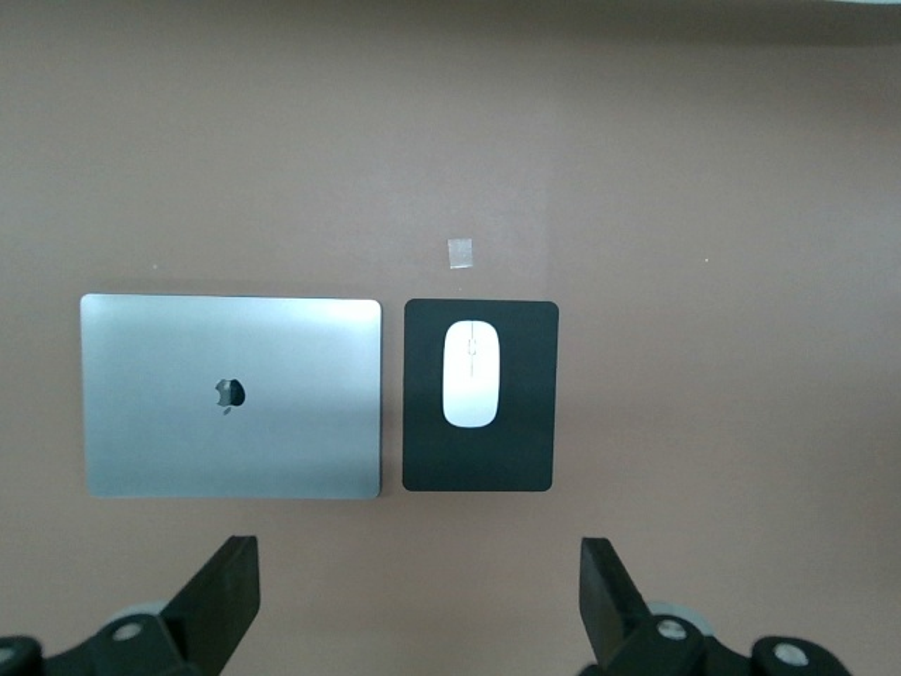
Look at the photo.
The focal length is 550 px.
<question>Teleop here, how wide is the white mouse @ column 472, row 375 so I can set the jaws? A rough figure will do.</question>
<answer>6cm</answer>
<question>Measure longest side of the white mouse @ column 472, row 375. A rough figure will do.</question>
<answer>11cm</answer>
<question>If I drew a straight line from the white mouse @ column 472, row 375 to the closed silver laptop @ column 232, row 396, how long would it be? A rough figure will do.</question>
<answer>25cm</answer>
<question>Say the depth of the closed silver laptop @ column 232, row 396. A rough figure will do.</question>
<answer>56cm</answer>
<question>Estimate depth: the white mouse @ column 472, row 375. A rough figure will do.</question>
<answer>58cm</answer>
